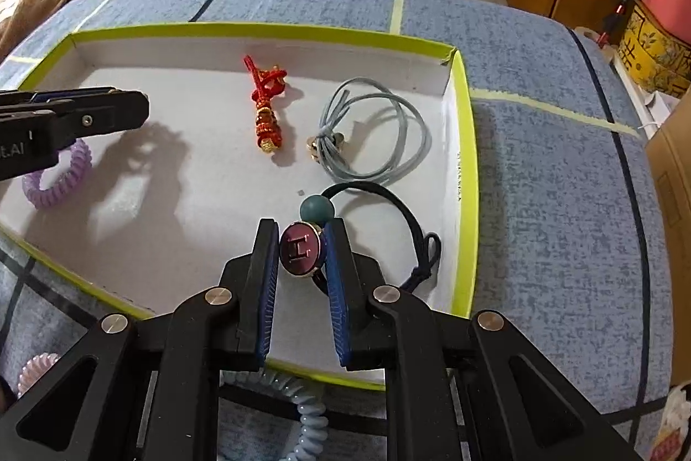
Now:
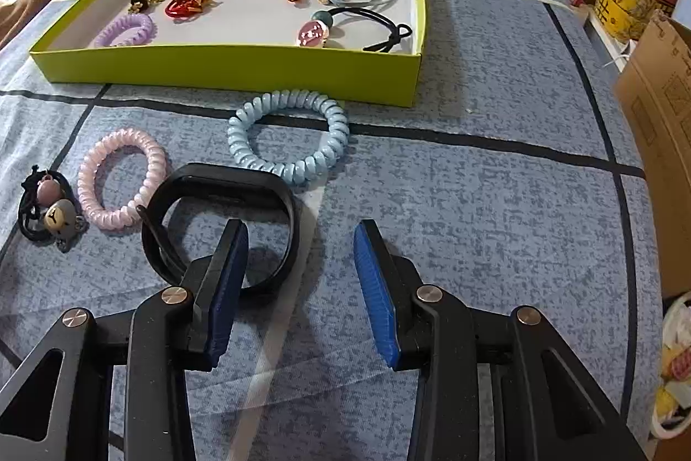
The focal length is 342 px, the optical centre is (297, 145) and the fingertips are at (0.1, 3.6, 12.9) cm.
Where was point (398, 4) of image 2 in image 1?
[429, 158]
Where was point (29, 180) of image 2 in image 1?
out of view
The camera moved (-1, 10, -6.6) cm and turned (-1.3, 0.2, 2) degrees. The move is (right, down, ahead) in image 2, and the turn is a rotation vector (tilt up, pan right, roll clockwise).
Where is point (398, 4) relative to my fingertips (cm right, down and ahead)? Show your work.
Same point in image 1: (429, 158)
Lens distortion: too large to triangulate
Estimated depth ≈ 21.6 cm
Right of the camera ≈ 7.0 cm
Down from the camera ≈ -9.8 cm
Offset = (right, down, depth) − fingertips = (7.0, -9.8, 21.6) − (0.1, 3.6, 12.9) = (6.9, -13.4, 8.7) cm
Would closing now pinch that exact spot? no
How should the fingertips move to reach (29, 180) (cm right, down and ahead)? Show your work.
Same point in image 1: out of view, so can't triangulate
Estimated depth ≈ 14.7 cm
Right of the camera ≈ -15.1 cm
Down from the camera ≈ 2.0 cm
Offset = (right, down, depth) − fingertips = (-15.1, 2.0, 14.7) − (0.1, 3.6, 12.9) = (-15.2, -1.6, 1.8) cm
Would closing now pinch that exact spot? no
